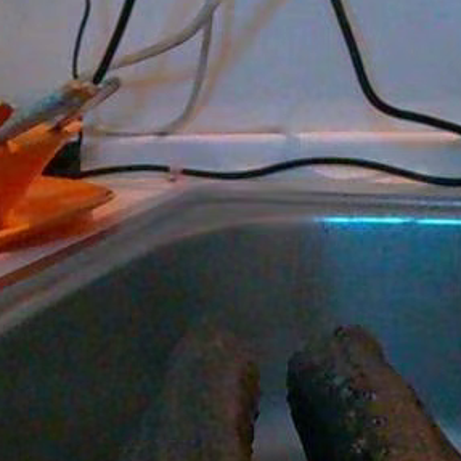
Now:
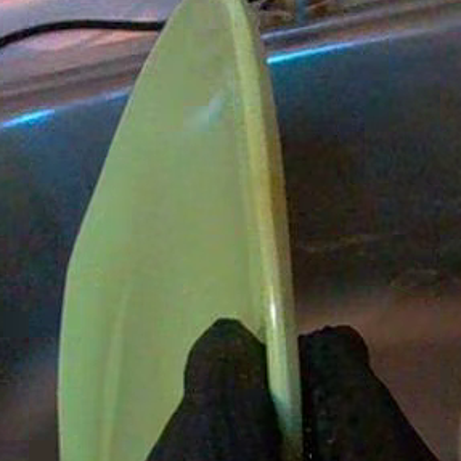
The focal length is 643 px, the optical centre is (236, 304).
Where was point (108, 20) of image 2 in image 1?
[390, 165]
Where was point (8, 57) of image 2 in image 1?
[296, 174]
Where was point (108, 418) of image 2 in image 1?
hidden
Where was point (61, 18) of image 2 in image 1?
[352, 156]
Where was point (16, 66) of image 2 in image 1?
[307, 183]
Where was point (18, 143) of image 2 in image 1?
[302, 238]
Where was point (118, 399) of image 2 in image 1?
hidden
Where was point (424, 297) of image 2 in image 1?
out of view
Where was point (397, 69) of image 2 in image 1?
out of view
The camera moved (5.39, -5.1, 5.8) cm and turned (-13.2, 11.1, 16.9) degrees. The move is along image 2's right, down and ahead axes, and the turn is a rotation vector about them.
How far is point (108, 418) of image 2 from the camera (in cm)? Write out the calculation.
Same point in image 1: hidden, so can't triangulate
Depth by eye ~ 21.2 cm
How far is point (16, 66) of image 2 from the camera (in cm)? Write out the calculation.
Same point in image 1: (307, 183)
Lens distortion: small
Corrected for the turn = (307, 183) rotated by (13.2, -11.1, -16.9) degrees = (119, 23)
Parallax in x = 119 - 16 = 103 px
Pixels from centre = 119 - 236 = -117 px
Depth = (focal length * move right - pixels from centre * move ahead) / parallax = (643 * 5.39 - (-117) * 5.8) / 103 = (3465.77 - (-678.6)) / 103 = 4144.37 / 103 = 40.2 cm
